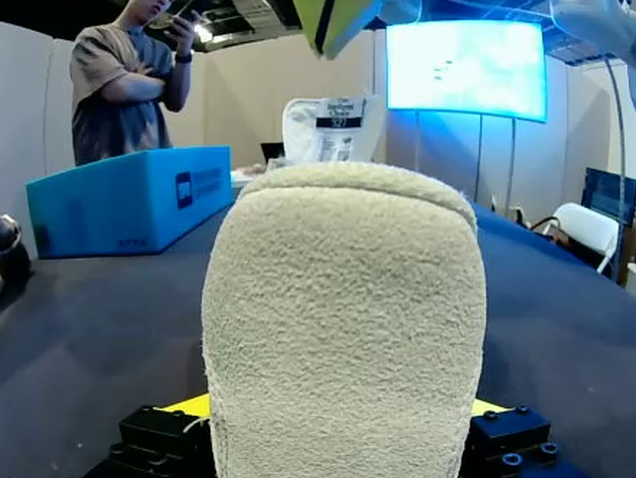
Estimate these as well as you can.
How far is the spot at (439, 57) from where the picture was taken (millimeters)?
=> 1604 mm
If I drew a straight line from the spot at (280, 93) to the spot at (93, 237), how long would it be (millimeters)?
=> 2263 mm
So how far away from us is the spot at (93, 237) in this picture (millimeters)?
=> 373 mm
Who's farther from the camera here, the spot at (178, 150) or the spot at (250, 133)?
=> the spot at (250, 133)
